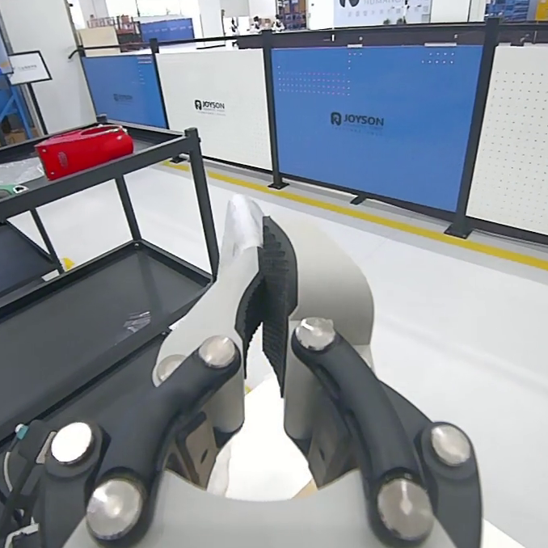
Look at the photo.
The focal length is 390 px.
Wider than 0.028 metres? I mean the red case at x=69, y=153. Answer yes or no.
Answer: yes
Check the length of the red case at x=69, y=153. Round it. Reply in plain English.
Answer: About 0.14 metres, I think.
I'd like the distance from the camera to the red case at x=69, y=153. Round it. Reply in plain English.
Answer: Depth: 0.62 metres.
